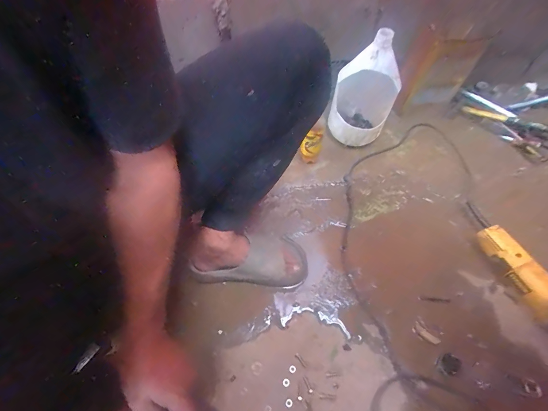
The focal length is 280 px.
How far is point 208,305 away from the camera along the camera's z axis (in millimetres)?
603

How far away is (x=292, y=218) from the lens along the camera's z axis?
0.713 m

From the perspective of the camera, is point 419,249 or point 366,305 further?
point 419,249

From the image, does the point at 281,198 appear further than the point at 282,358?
Yes

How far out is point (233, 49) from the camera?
0.731 meters

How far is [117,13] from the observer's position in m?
0.236

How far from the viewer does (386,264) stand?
2.127ft

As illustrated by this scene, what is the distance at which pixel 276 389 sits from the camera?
518mm

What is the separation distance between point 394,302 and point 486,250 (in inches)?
9.28

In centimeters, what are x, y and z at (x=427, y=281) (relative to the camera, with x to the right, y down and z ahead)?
(34.3, 16.8, 62.3)

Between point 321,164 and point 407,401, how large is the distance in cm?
56.9

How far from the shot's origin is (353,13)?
0.760 meters

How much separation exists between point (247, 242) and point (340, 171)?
0.357 m

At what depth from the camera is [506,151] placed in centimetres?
80.4

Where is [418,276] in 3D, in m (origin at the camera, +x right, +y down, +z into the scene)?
(0.325, 0.159, 0.630)

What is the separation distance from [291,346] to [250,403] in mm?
122

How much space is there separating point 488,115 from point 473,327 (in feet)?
2.064

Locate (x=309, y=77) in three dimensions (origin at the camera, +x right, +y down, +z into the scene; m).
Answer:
(0.082, -0.293, 0.639)

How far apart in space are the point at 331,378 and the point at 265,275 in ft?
0.747

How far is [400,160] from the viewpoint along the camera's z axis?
0.822m

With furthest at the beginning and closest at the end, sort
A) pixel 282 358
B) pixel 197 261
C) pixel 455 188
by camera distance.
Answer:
pixel 455 188, pixel 197 261, pixel 282 358

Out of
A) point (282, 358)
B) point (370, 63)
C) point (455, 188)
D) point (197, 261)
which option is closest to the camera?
point (282, 358)
